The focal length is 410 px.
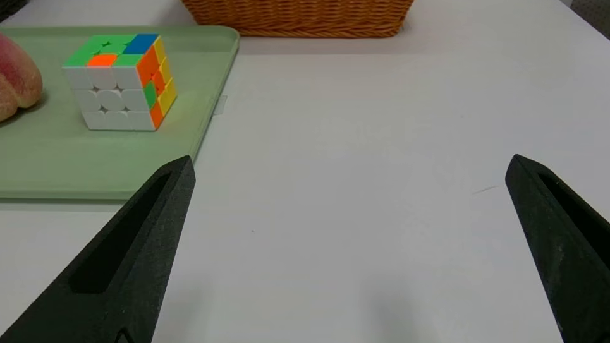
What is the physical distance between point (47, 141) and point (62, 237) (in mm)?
110

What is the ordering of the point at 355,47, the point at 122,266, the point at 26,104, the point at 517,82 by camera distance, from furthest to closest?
the point at 355,47 → the point at 517,82 → the point at 26,104 → the point at 122,266

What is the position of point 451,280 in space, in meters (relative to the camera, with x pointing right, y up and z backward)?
(0.078, -0.058, -0.214)

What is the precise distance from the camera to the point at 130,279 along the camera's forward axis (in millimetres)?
77

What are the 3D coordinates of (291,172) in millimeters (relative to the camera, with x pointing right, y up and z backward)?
(-10, -1, -286)

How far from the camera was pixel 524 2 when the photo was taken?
535 mm

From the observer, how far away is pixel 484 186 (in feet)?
0.89

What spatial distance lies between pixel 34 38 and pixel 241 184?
361 mm

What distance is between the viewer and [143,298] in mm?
83

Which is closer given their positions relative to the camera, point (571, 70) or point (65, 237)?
point (65, 237)

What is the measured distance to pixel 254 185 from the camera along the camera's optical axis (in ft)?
0.91

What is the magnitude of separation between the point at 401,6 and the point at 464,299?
0.32 m

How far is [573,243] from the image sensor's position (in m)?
0.08

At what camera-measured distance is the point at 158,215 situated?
92 mm

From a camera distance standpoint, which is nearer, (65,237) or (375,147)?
(65,237)

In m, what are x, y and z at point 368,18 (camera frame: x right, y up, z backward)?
(0.067, 0.160, -0.433)

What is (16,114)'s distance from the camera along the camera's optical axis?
348 millimetres

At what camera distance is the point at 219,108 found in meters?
0.35

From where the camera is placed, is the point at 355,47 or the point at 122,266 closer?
the point at 122,266

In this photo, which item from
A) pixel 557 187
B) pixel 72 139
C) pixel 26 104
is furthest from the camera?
pixel 26 104

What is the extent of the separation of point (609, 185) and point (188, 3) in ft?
1.35

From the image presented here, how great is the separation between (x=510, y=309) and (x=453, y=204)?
0.245 ft

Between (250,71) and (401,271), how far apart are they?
0.26m
